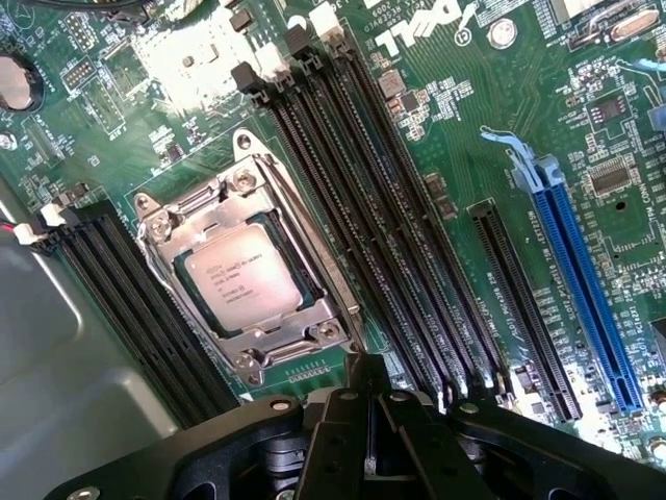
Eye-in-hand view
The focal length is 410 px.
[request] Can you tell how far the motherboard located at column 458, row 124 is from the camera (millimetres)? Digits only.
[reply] 136
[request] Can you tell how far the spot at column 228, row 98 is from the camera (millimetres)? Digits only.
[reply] 152
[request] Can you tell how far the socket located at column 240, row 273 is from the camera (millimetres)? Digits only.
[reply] 168
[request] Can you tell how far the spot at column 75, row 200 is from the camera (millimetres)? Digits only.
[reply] 186
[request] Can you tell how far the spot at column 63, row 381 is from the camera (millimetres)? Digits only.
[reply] 184
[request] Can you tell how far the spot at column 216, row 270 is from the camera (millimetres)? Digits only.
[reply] 170
